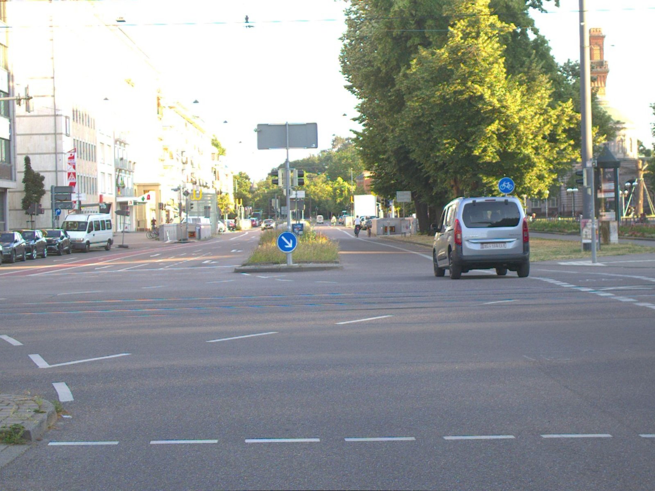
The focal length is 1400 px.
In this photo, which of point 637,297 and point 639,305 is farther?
point 637,297

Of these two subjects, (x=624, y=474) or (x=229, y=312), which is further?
(x=229, y=312)

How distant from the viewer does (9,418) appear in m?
10.5

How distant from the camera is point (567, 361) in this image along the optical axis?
49.9 ft

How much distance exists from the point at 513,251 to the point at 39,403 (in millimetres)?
20766

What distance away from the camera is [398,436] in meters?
10.3

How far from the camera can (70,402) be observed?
40.2 ft

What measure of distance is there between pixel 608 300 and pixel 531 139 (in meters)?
35.9

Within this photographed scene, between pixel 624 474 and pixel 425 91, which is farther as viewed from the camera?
pixel 425 91

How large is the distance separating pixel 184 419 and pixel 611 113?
5288cm

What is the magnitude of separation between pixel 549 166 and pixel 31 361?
144ft

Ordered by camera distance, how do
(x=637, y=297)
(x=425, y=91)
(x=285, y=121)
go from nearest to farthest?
(x=637, y=297), (x=285, y=121), (x=425, y=91)

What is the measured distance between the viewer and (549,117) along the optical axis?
57.1m

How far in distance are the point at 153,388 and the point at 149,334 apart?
5411mm

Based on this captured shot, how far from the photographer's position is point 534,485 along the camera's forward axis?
838 cm

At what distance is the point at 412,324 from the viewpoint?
19563mm

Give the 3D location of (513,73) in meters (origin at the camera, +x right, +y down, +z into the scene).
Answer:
(7.75, -7.09, 58.29)

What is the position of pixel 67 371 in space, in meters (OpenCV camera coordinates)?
(-2.73, 1.32, 14.71)

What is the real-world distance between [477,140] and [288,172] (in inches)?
691

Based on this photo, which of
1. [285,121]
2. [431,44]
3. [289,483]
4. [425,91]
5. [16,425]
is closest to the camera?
[289,483]

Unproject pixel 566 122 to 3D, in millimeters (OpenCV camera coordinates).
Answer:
(10333, -5293, 60625)

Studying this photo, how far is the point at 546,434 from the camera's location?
1032cm

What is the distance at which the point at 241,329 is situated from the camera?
19.2 meters
